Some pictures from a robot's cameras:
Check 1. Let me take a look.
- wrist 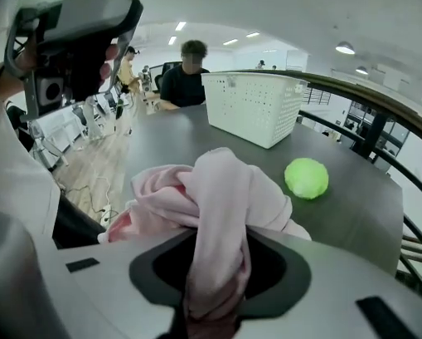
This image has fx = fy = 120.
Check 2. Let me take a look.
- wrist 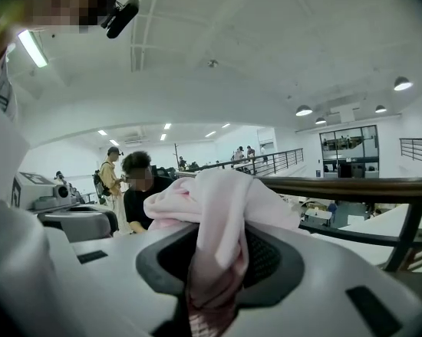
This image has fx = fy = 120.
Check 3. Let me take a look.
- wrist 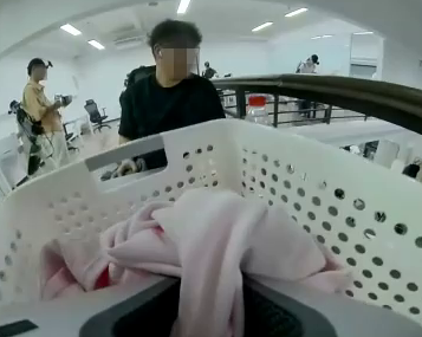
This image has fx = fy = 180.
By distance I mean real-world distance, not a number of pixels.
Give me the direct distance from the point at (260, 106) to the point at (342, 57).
564.2 centimeters
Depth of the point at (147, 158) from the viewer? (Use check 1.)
37.2 centimeters
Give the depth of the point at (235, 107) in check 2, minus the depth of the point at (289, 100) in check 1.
287.0 centimeters
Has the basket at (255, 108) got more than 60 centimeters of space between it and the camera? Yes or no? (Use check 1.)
No
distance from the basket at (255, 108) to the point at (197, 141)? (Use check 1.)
22.1 centimeters
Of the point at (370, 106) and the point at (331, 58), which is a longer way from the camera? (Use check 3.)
The point at (331, 58)
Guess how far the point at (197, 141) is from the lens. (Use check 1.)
43.1 centimeters
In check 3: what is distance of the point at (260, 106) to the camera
31.1 centimeters
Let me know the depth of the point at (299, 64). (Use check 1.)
323.8 centimeters
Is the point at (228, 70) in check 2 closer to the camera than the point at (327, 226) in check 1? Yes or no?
No
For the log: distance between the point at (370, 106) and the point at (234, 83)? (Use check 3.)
75.8 centimeters
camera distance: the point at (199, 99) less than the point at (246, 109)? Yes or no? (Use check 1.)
No
